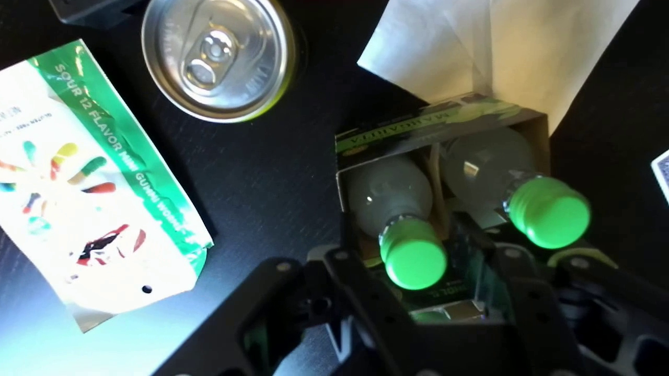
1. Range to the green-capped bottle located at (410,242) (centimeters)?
14.7 cm.
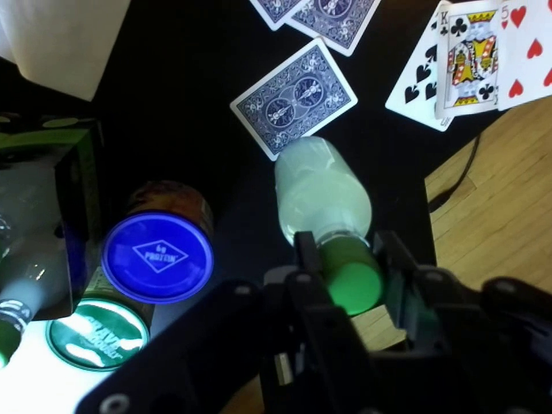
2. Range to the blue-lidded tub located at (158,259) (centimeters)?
33.5 cm.
